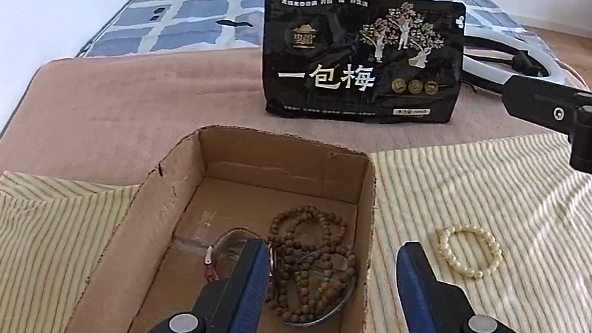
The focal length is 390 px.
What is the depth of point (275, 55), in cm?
42.0
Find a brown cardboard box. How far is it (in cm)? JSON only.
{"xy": [226, 178], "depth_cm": 36.3}
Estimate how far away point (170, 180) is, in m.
0.31
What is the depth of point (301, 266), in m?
0.27
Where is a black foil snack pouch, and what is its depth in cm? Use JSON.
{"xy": [340, 54], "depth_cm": 43.0}
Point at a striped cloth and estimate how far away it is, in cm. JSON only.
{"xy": [33, 245], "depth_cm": 27.2}
